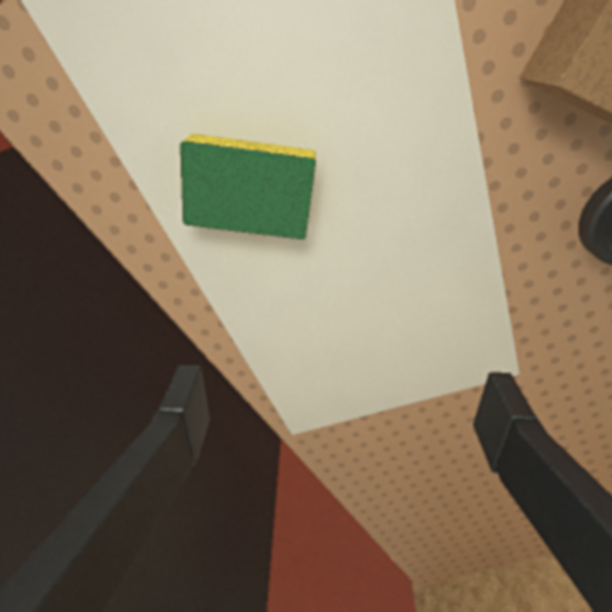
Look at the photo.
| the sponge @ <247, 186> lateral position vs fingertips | left 66 mm |
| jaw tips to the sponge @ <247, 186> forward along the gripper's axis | 228 mm |
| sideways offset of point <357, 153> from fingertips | right 24 mm |
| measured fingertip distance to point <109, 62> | 326 mm |
